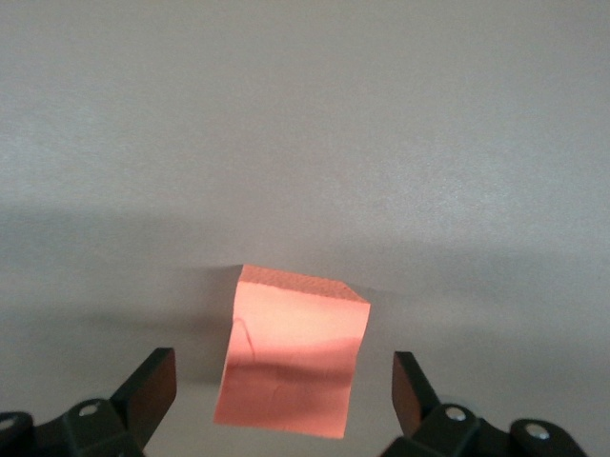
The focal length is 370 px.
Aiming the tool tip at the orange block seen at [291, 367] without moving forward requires 3 mm right and 6 mm up.
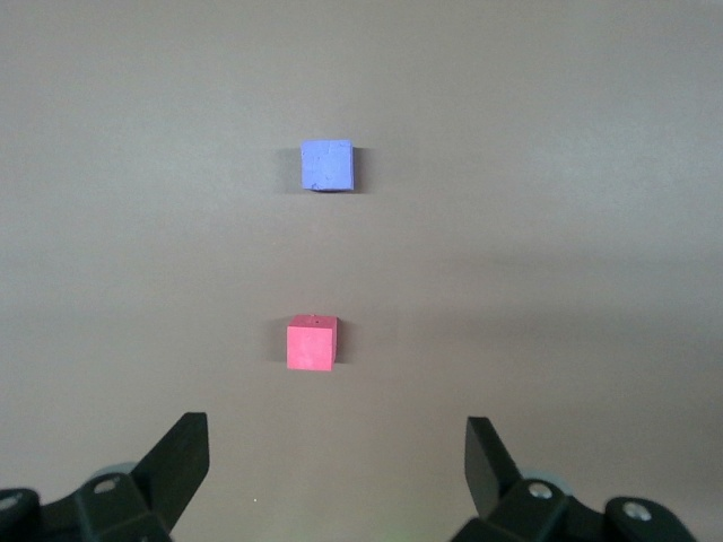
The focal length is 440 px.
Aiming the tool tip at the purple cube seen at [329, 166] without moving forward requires 35 mm left and 164 mm up.
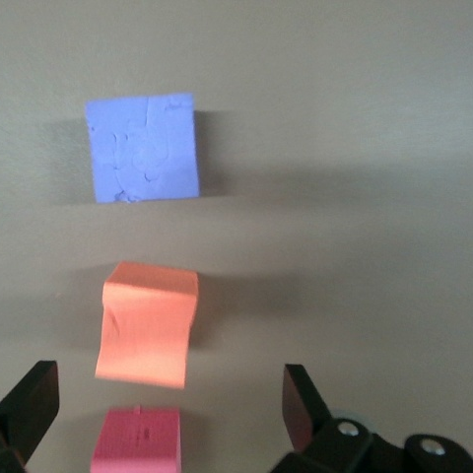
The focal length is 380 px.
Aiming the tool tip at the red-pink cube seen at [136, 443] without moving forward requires 33 mm left and 97 mm down.
